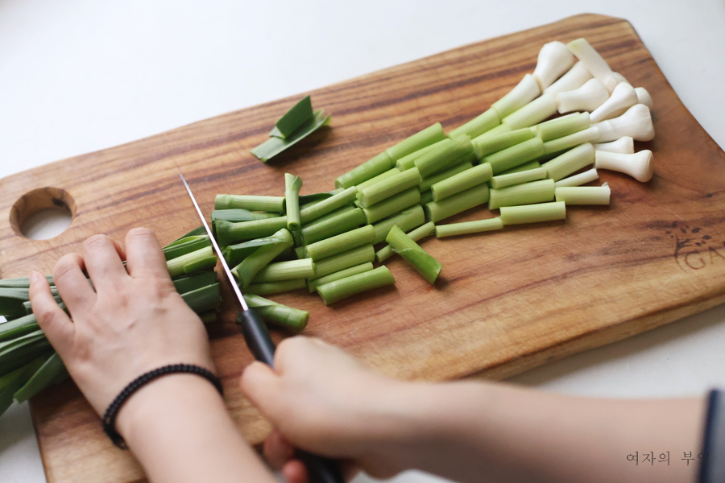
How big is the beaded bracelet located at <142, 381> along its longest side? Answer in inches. 2.2 inches
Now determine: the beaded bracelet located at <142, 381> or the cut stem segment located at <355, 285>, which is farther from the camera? The cut stem segment
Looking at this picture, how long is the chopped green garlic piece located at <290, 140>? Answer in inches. 2.2 inches
